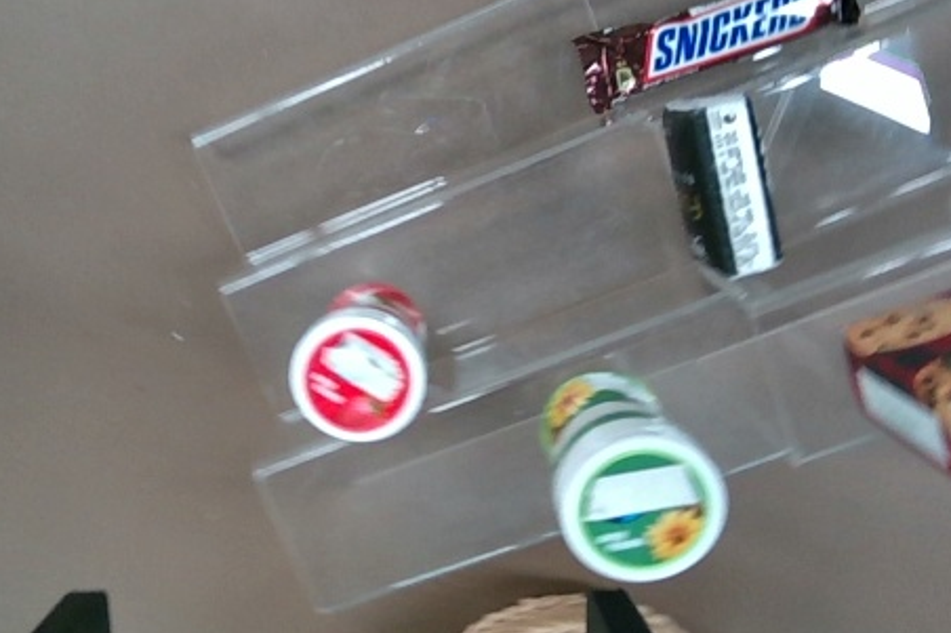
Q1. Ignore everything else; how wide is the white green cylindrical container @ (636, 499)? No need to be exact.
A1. 5cm.

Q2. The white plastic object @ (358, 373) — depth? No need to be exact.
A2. 33cm.

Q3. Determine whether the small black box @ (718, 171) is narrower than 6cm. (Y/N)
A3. Y.

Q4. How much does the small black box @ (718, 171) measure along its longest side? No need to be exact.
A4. 8cm.

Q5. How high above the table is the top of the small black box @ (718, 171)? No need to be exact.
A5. 14cm.

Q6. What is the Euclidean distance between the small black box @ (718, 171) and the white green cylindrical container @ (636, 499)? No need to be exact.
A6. 15cm.

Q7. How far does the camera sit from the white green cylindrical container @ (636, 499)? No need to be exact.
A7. 27cm.

